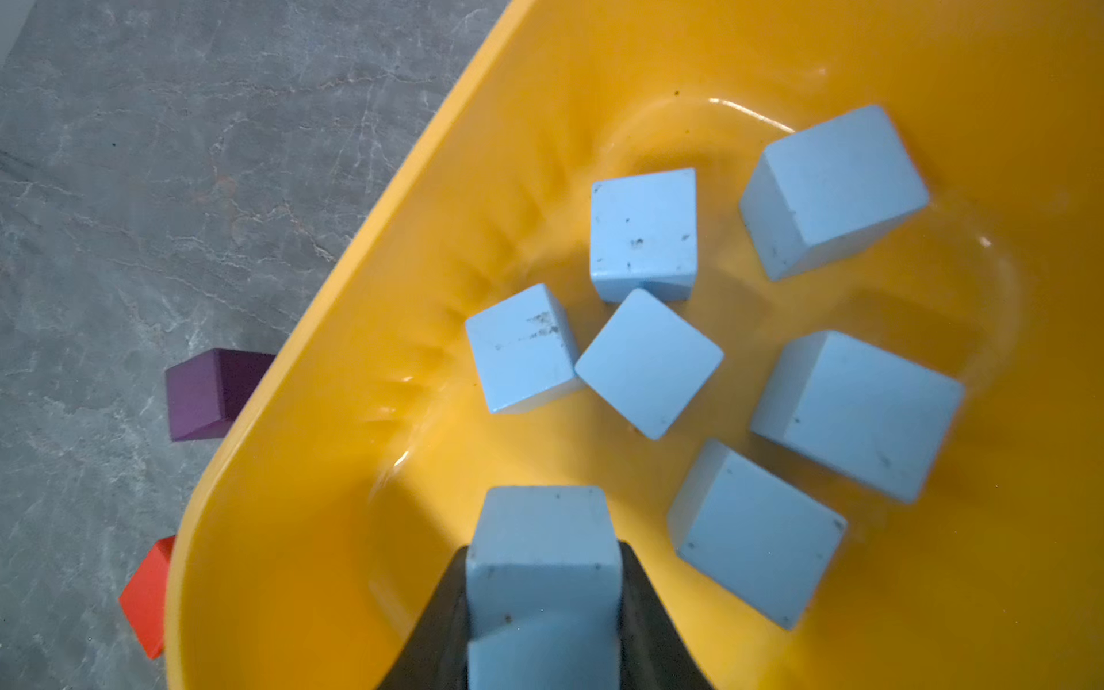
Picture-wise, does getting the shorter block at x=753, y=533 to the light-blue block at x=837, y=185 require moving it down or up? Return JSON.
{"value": "up"}

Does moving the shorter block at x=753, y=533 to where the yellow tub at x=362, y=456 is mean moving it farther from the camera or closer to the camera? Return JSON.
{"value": "farther"}

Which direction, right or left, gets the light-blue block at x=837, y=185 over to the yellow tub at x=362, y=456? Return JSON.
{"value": "left"}

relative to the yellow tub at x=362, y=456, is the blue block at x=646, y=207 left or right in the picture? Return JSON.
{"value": "right"}

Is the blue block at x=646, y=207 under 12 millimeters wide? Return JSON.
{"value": false}

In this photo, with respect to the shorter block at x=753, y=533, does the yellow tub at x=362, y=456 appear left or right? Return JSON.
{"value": "left"}

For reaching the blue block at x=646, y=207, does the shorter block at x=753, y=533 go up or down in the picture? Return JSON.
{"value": "up"}

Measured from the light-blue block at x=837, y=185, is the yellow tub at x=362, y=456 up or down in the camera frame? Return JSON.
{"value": "down"}

